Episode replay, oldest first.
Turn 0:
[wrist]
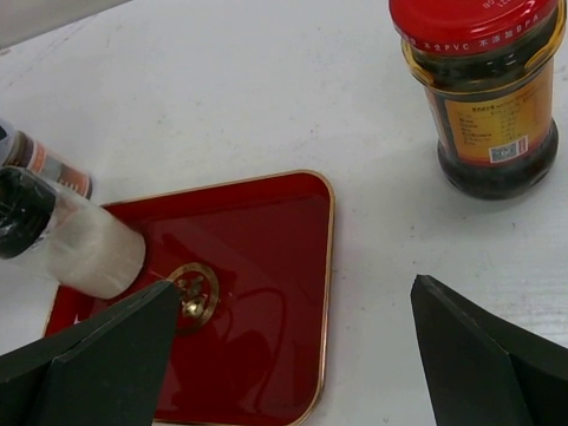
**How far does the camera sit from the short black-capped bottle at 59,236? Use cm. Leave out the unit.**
31.6

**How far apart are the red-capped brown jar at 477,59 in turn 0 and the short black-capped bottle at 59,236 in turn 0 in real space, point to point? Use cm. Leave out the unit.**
27.4

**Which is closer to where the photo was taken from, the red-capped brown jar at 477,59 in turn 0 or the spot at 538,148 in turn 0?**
red-capped brown jar at 477,59 in turn 0

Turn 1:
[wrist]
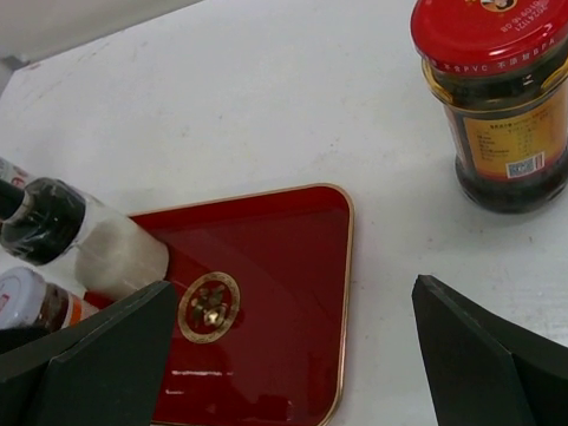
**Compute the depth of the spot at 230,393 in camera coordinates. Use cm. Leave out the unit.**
30.7

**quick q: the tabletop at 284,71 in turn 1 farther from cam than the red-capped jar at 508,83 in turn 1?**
Yes.

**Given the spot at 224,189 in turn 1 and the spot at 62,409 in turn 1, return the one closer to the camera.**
spot at 62,409 in turn 1

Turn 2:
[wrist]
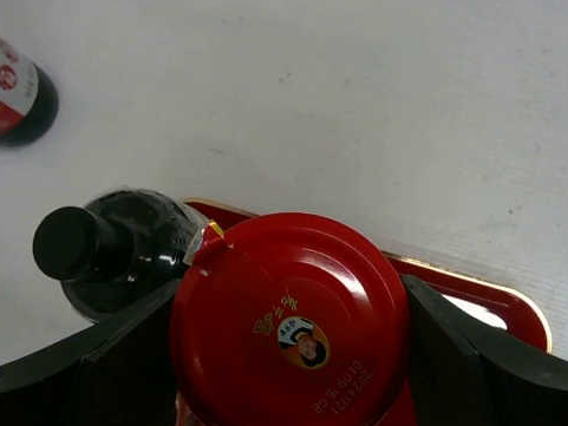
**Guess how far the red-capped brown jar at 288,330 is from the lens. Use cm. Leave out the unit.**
11.8

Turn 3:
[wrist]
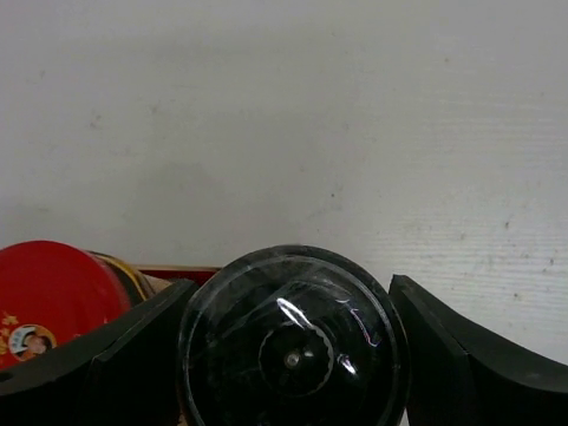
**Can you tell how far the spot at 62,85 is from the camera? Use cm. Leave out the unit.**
33.5

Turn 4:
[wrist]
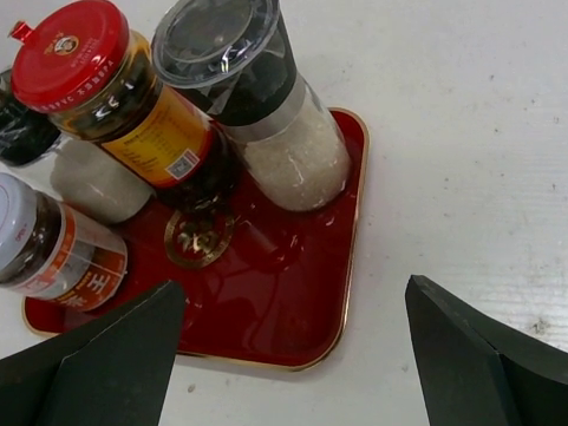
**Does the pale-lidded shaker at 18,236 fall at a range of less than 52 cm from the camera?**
Yes.

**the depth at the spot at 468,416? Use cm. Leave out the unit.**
9.1

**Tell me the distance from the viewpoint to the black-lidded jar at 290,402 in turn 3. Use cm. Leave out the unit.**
11.5

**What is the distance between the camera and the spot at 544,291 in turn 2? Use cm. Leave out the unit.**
26.1

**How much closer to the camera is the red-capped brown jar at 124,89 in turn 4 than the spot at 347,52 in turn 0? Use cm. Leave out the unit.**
14.9

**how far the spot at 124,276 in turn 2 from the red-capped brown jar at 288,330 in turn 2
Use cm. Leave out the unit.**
8.3

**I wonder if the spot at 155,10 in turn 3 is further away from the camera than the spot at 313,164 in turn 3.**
Yes.

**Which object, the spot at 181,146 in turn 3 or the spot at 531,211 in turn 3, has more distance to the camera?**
spot at 181,146 in turn 3

